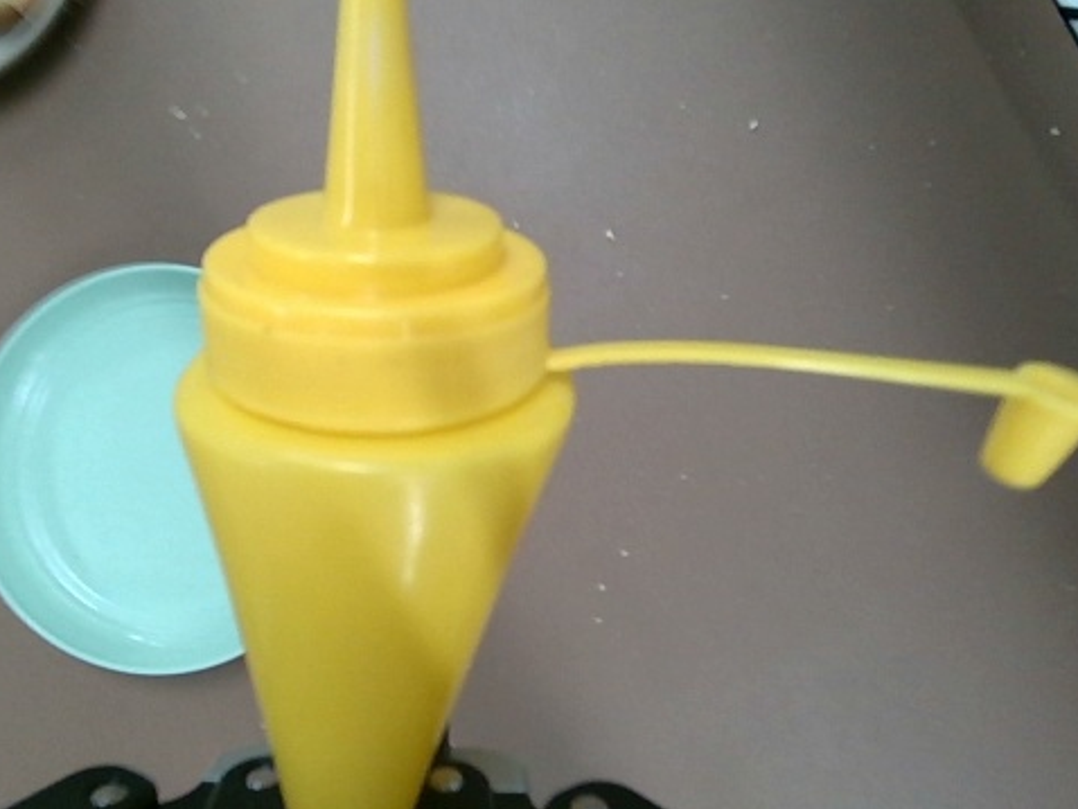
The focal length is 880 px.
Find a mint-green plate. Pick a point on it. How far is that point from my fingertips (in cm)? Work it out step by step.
Where the fingertips would meet: pixel (392, 715), depth ~ 16.4 cm
Mint-green plate: pixel (91, 535), depth ~ 44.4 cm
Ahead = object depth - fingertip depth = 44.4 - 16.4 = 28.0 cm
Right of the fingertips ~ -17.2 cm
Down from the fingertips ~ 1.0 cm
Straight-line distance = sqrt(ahead**2 + right**2 + down**2) = sqrt(28.0**2 + (-17.2)**2 + 1.0**2) = 32.9 cm
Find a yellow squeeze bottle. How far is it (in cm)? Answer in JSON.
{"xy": [377, 404], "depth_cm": 8.3}
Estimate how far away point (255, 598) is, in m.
0.090
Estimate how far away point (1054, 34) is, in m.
0.414
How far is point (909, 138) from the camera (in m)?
0.419
